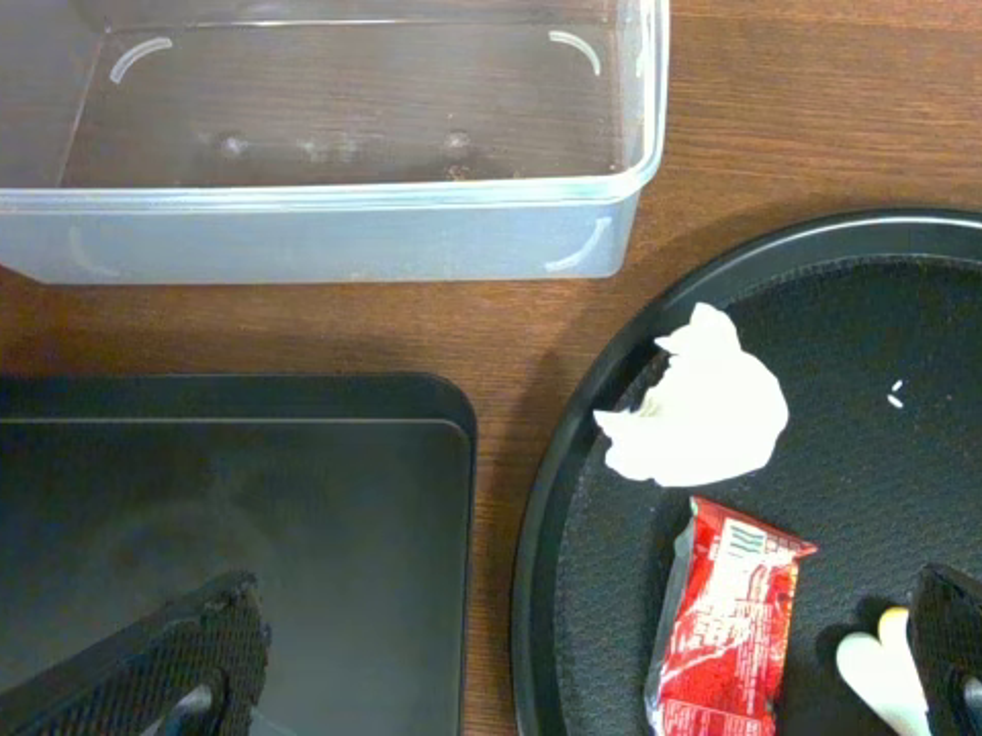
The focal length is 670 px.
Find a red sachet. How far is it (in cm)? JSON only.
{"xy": [725, 620], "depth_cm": 26.2}
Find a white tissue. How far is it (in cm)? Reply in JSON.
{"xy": [698, 438], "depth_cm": 25.6}
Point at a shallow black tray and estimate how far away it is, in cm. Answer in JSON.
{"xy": [129, 487], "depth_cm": 29.5}
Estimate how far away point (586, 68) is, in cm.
36.7
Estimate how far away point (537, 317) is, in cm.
32.2
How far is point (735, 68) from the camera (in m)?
0.37
